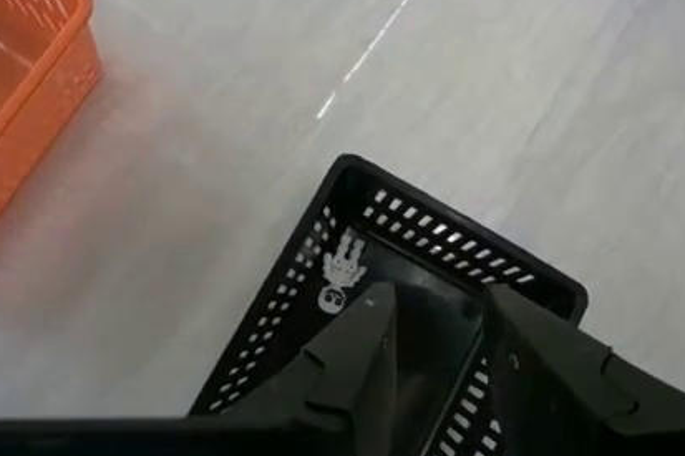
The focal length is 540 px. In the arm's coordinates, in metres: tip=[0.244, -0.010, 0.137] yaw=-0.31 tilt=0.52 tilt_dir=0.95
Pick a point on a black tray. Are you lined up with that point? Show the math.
Black tray: at (405, 239)
Where the gripper would land: (362, 298)
Gap right in the image ≈ 0.018 m
Gap up in the image ≈ 0.027 m
Image right, in the arm's axes = (cos(yaw), sin(yaw)) = (cos(-0.31), sin(-0.31)) = (0.952, -0.305)
Image up, in the arm's axes = (-sin(yaw), cos(yaw)) = (0.305, 0.952)
Move = gap right × image right + gap up × image up = 0.018 × (0.952, -0.305) + 0.027 × (0.305, 0.952) = (0.025, 0.020) m
New position = tip + move = (0.244, -0.010) + (0.025, 0.020) = (0.269, 0.010) m
Length of the move = √(0.025² + 0.020²) = 0.032 m
Lined up (within 0.02 m)? 0.032 ≥ 0.02, so no
